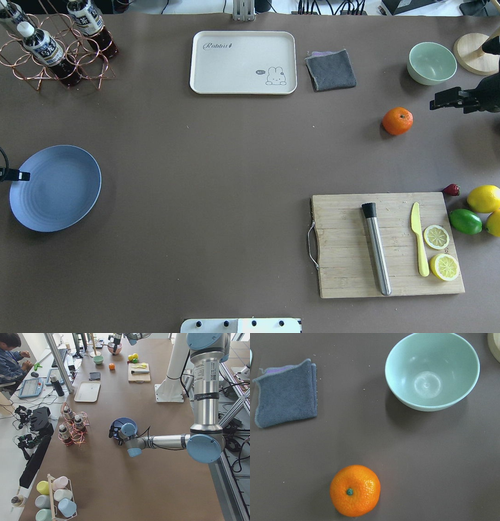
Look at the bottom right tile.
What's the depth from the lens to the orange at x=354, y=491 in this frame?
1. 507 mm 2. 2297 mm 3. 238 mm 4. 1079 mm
3.
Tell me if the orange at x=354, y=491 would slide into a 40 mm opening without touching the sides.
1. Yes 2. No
2.
